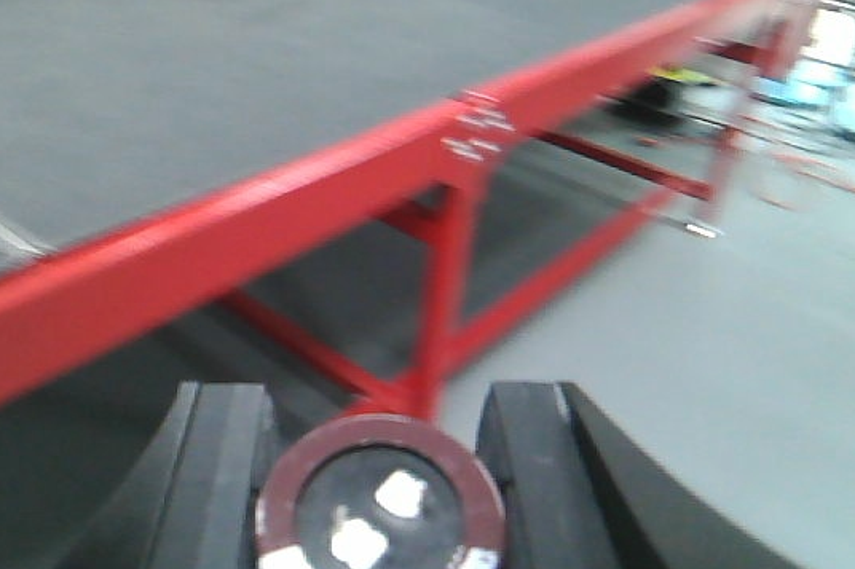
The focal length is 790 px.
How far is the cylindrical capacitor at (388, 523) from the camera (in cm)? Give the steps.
Physical span ≈ 2.9 cm
Edges: (256, 523), (504, 523)
Apparent span = 504 − 256 = 248 px
Distance from the camera = focal length × physical span / apparent span = 790 × 2.9 / 248 = 9.2 cm
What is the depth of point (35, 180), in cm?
72.5
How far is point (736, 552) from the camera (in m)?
0.077
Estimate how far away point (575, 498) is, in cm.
9.5
